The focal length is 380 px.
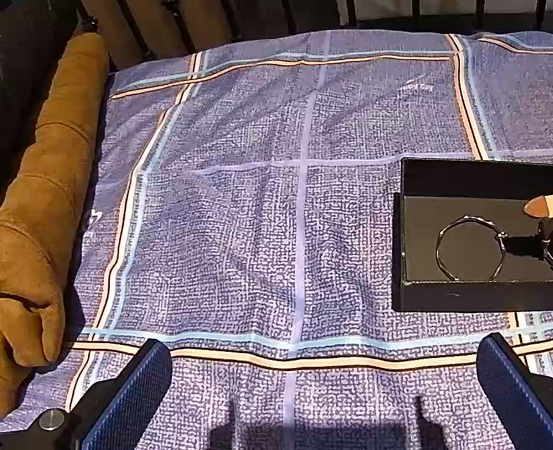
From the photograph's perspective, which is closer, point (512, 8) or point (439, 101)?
point (439, 101)

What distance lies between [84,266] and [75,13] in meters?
0.385

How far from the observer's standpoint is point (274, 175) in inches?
11.99

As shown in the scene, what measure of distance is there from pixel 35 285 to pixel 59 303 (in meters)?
0.022

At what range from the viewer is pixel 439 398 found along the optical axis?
0.186 m

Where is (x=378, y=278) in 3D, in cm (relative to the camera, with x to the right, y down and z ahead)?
(6.7, 3.5, 24.3)

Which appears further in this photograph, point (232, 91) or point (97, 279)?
point (232, 91)

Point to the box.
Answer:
(408,239)

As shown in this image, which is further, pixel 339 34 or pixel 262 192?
pixel 339 34

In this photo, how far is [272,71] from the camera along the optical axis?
1.271ft

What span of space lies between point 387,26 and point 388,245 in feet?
3.026

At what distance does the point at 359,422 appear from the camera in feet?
0.610

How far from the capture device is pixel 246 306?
24.4cm

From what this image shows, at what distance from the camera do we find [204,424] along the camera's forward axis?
0.670 ft

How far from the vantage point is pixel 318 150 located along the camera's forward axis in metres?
0.314

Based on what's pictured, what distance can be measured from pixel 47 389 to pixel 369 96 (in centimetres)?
37.5

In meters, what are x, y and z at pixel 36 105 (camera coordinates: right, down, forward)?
(-0.252, -0.121, 0.324)

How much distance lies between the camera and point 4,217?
0.797ft
